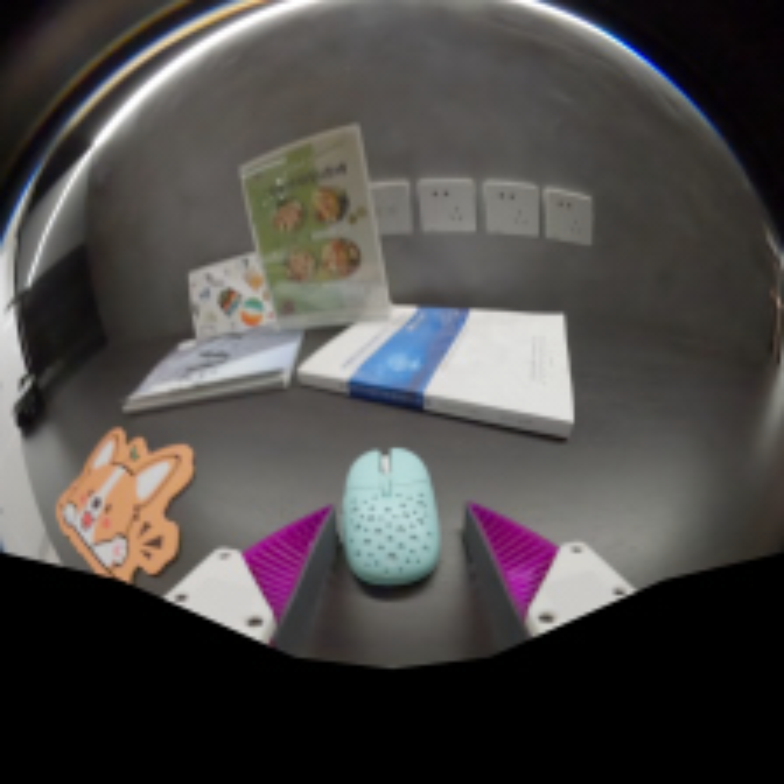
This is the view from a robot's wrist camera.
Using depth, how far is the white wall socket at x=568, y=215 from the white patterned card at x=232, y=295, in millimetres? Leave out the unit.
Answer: 626
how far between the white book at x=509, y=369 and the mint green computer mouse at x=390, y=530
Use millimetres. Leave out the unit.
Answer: 220
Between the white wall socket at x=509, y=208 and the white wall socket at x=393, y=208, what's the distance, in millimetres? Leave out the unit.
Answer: 185
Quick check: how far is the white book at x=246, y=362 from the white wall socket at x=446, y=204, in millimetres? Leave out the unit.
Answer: 387
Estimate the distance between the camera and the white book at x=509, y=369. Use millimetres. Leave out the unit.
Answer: 307
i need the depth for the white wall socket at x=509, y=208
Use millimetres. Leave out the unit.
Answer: 391
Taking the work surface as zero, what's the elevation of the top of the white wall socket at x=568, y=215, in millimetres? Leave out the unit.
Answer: 223
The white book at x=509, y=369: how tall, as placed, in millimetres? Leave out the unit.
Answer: 31
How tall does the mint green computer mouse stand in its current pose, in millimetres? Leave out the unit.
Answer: 38
